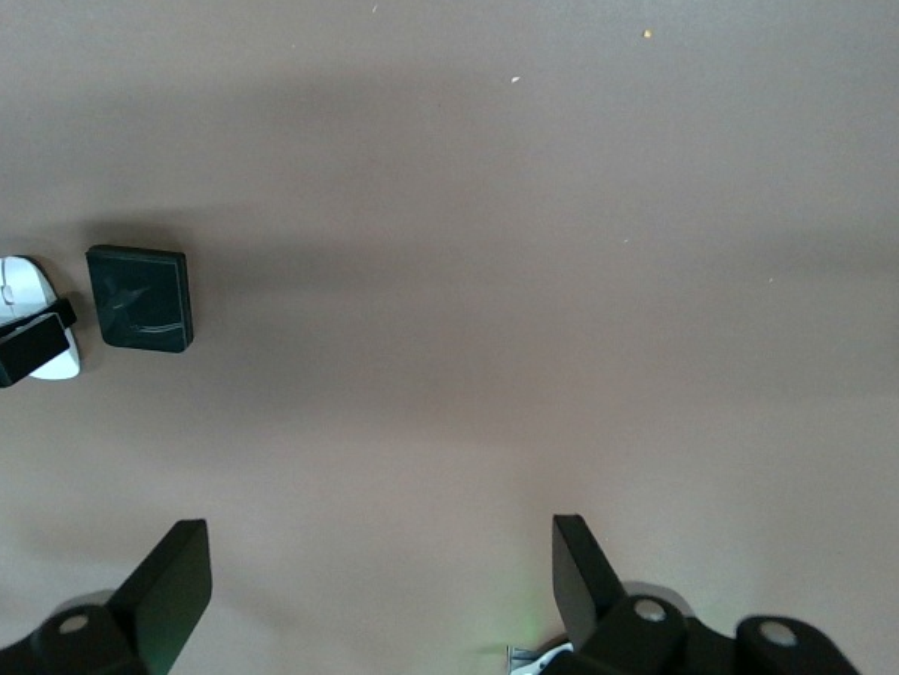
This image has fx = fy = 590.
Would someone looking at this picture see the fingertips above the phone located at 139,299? no
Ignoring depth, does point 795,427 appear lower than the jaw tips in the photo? no
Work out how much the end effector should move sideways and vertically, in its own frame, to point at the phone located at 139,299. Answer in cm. 20.5 cm to the left and 3.8 cm up
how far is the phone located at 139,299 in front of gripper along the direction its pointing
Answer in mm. 299 mm
